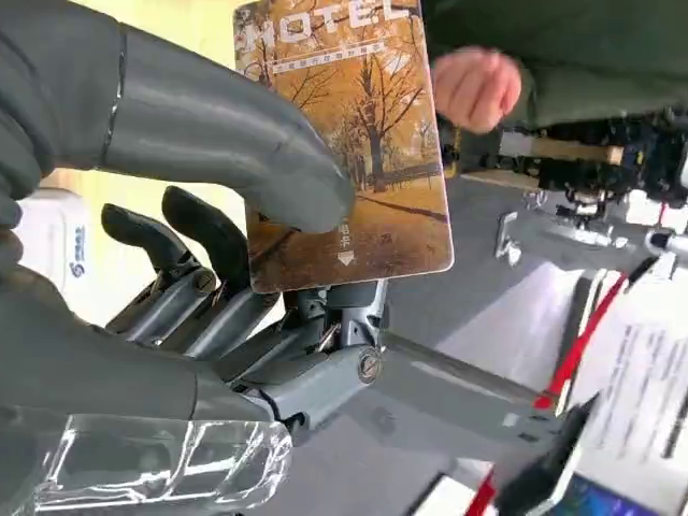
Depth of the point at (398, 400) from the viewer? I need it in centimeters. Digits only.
140
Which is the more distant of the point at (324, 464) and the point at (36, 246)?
point at (324, 464)
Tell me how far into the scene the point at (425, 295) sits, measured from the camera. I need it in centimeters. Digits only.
278
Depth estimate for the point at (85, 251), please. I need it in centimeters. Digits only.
34
